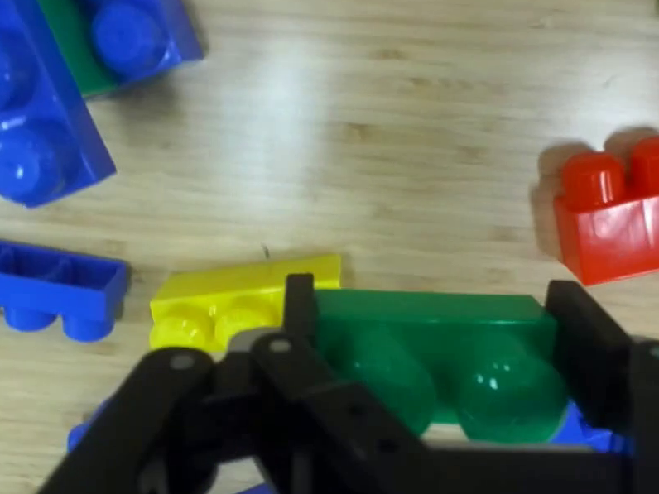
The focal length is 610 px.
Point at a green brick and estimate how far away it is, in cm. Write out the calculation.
Pixel: (435, 325)
Opposite edges: (440, 423), (445, 293)
Size in pixels = √((445 - 440)² + (423 - 293)²) = 130 px
Physical size ≈ 3.2 cm
Depth = focal length · physical size / size in pixels = 610 · 3.2 / 130 = 15.0 cm
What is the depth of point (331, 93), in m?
0.299
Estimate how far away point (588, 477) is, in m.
0.090
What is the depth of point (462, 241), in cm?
32.0
